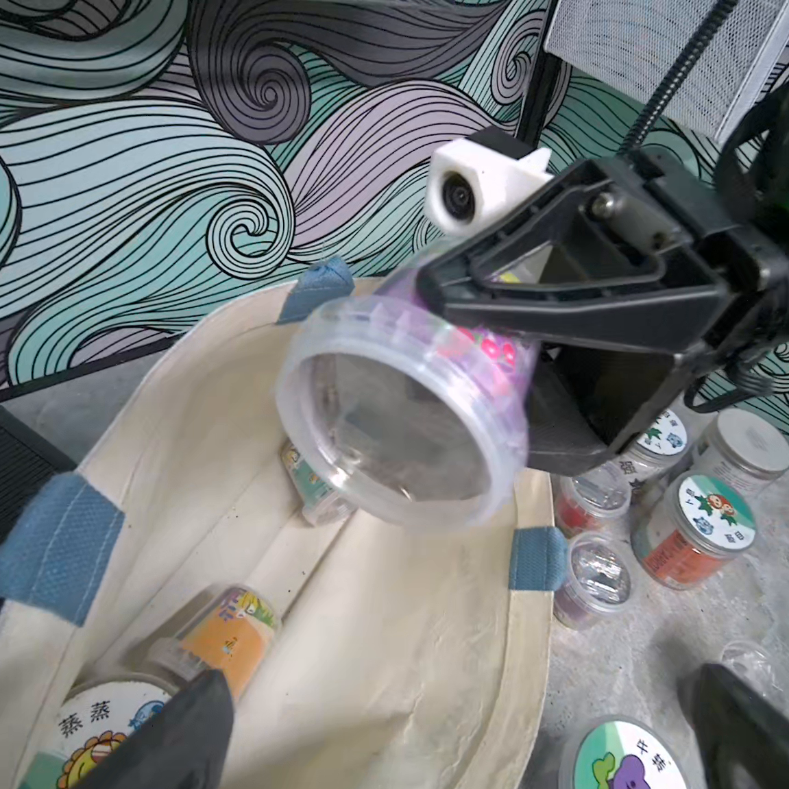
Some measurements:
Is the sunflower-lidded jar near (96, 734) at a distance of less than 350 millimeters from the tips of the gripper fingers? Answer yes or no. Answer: Yes
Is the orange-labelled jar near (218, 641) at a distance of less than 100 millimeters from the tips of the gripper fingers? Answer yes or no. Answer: No
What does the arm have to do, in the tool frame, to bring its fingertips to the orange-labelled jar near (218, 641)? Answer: Left by 165 millimeters, down by 180 millimeters and forward by 154 millimeters
